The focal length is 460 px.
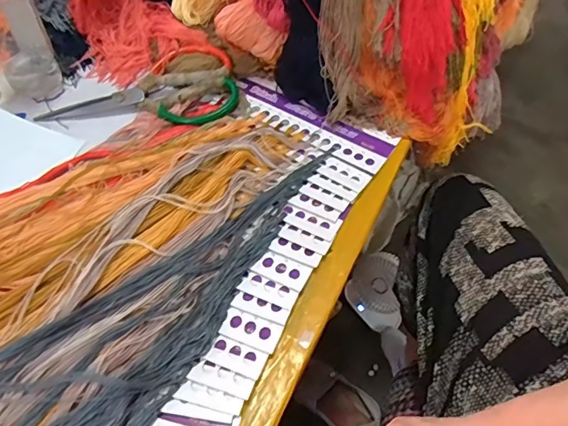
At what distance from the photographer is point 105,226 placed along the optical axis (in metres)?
0.42

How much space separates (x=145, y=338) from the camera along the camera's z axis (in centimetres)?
36.8

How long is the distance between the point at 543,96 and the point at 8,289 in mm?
1490

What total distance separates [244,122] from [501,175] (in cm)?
92.6

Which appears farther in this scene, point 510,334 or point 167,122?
point 167,122

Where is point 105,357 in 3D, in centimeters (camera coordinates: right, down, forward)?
(-13.7, 11.1, 35.3)

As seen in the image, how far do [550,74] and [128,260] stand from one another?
56.14 inches

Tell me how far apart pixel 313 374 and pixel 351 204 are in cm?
60.4

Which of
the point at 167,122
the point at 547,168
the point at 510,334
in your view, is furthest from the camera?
the point at 547,168

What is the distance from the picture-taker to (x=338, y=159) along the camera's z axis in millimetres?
488

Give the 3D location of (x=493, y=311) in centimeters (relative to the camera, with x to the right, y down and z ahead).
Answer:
(21.0, 9.8, 46.1)

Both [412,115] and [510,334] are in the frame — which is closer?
[510,334]

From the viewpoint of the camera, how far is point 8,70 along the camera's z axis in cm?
51.6

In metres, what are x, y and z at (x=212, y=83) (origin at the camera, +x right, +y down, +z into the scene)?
(-0.080, -0.145, 0.516)

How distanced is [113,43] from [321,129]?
0.931 ft

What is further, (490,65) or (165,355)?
(490,65)

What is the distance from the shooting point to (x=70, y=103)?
1.731 feet

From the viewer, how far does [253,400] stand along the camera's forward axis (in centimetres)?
36.0

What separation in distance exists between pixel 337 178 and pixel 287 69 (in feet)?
0.48

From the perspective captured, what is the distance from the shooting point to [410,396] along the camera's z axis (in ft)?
1.84

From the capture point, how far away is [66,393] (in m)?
0.34

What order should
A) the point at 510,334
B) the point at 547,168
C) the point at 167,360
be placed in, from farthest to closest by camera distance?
the point at 547,168 > the point at 510,334 > the point at 167,360

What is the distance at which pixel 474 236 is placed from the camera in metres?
0.52
